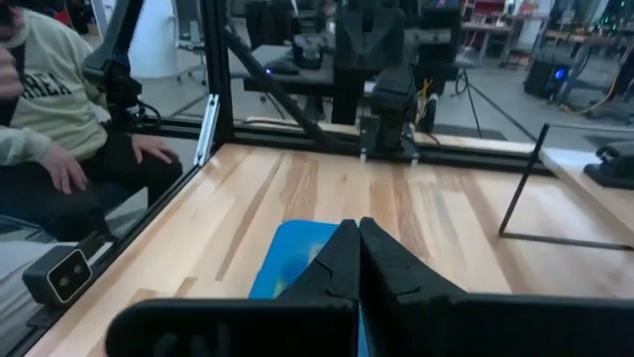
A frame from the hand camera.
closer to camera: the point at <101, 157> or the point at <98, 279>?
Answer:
the point at <98, 279>
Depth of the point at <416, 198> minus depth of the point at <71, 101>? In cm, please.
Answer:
-49.9 centimetres
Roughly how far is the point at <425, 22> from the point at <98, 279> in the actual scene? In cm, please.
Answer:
47.3 centimetres
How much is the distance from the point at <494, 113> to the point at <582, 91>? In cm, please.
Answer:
135.0 centimetres
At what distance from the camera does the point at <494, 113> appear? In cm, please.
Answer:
336.3 centimetres
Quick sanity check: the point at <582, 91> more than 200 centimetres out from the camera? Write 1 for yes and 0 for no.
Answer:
1
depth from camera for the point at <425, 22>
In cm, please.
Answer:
34.2 centimetres
